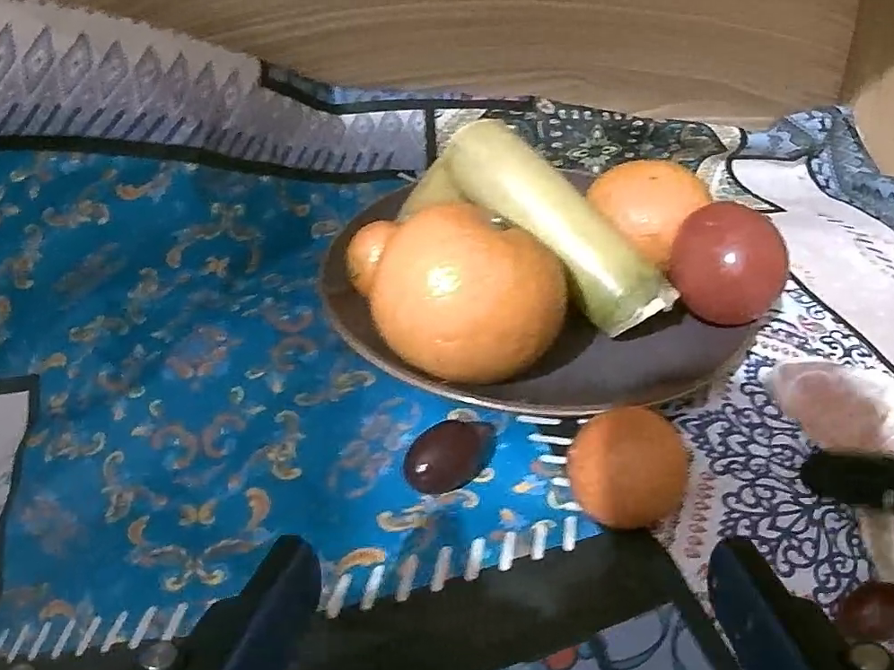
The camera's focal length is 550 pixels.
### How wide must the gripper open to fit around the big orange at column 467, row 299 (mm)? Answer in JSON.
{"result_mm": 62}

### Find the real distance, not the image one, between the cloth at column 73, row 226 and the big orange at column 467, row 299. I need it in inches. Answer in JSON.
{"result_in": 7.0}

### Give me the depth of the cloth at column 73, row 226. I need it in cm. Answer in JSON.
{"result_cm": 17.1}

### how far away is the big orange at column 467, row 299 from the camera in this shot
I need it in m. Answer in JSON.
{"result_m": 0.161}

